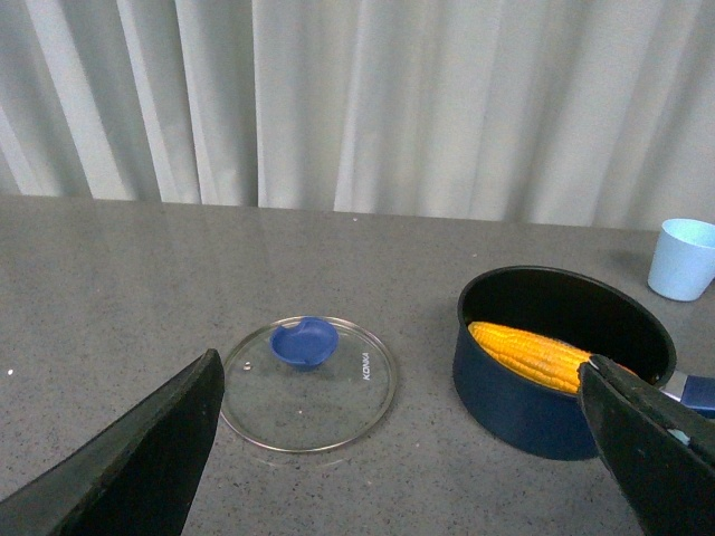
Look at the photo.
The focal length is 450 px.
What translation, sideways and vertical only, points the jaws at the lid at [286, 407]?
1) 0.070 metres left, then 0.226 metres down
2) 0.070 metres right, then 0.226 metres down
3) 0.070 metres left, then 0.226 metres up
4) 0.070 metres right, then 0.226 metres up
1
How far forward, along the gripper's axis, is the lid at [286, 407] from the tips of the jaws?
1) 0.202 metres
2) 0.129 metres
1
